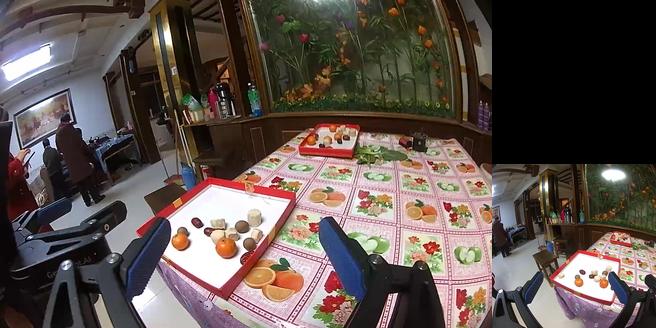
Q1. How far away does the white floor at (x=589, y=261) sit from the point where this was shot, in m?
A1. 0.41 m

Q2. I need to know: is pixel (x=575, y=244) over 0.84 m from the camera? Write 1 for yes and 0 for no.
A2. 1

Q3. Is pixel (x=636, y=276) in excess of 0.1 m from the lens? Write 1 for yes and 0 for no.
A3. 1

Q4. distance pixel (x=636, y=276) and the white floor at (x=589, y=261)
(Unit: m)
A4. 0.27 m

